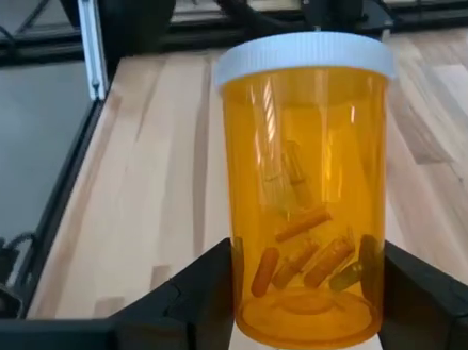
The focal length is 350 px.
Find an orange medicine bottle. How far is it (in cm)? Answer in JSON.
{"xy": [304, 202], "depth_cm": 7.3}
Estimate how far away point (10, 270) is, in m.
0.273
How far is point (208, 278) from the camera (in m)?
0.075
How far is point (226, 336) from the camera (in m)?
0.089
